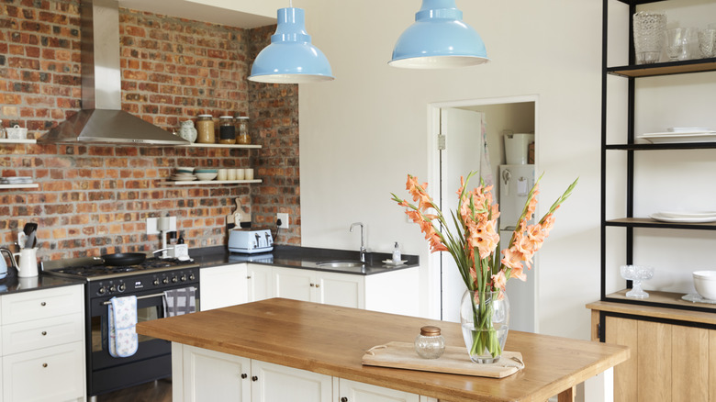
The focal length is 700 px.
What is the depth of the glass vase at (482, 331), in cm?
227.5
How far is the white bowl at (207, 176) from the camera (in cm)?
564.3
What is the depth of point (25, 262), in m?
4.473
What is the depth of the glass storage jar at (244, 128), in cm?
598.0
